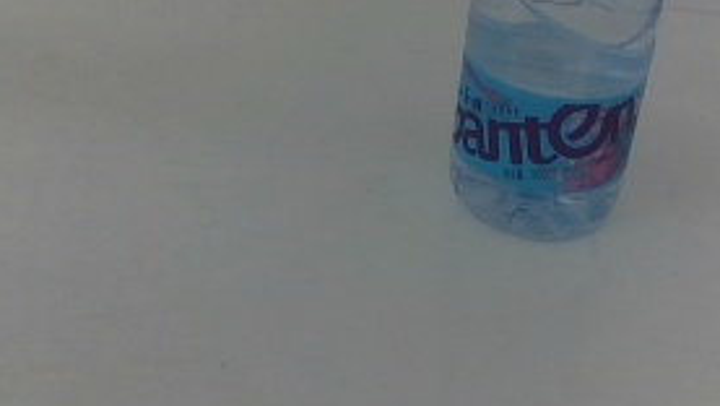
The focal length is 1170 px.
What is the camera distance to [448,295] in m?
0.395

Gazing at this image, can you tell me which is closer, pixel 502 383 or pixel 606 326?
pixel 502 383

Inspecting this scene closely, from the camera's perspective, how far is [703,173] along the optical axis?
48.3cm

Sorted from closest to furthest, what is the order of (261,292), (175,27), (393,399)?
(393,399) < (261,292) < (175,27)

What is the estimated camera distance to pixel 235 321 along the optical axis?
372 mm

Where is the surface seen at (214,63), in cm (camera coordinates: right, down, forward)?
(-6.4, -6.1, 52.3)

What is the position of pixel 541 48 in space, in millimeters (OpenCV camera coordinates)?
(61, -52, 394)

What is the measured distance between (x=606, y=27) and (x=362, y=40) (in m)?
0.186

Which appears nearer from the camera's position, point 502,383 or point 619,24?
point 502,383

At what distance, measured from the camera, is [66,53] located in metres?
0.515

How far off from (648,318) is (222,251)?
0.147 metres

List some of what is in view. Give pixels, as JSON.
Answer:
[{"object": "water bottle", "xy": [565, 16]}]

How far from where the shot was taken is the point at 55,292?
37.6cm

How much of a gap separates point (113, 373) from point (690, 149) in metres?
0.273

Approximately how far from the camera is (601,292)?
40.6 cm

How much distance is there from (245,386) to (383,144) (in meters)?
0.158

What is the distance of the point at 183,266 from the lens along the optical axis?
39.5cm

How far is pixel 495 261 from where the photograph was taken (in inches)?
16.34
